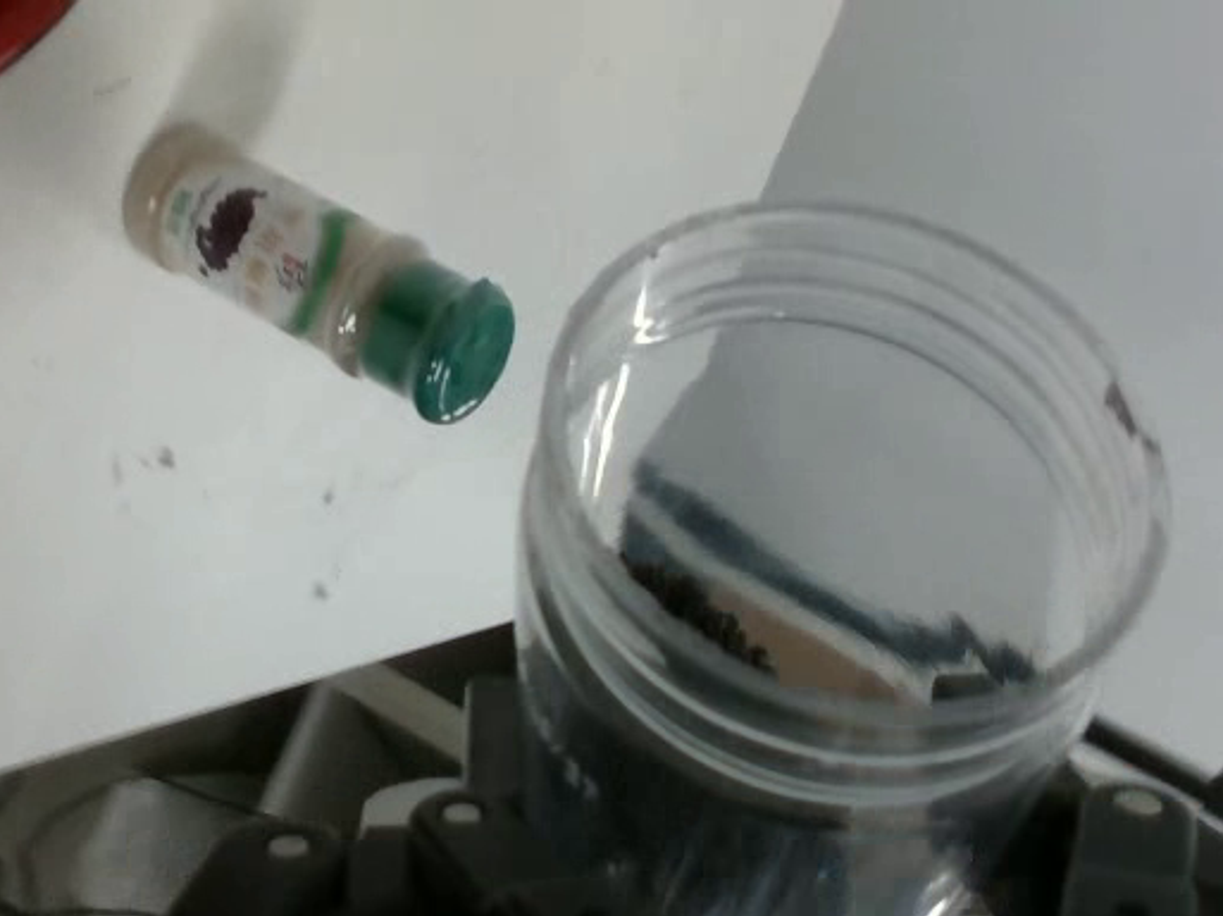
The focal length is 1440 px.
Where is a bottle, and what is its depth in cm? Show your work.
Pixel: (346, 285)
Edges: (136, 164), (499, 374)
Size in the image = √((499 - 136)² + (374 - 164)²) = 419 px
Actual size ≈ 10.9 cm
Depth = focal length · actual size / size in the image = 1440 · 10.9 / 419 = 37.5 cm
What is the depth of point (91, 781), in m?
1.47
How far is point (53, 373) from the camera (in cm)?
38.5
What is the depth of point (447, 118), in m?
0.48
